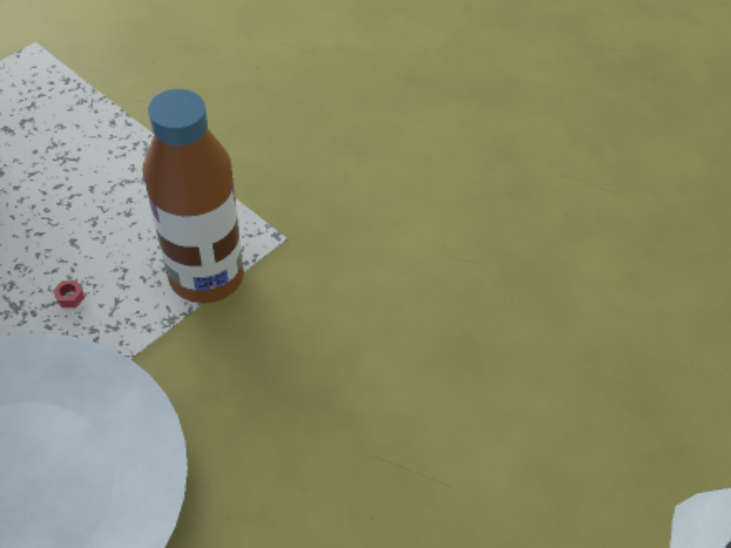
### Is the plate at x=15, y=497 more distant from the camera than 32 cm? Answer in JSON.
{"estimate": true}

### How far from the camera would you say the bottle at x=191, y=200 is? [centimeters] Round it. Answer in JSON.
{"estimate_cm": 50}

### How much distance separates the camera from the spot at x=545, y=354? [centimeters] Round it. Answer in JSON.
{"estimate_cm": 57}

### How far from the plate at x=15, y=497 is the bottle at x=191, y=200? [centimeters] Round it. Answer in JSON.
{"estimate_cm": 19}

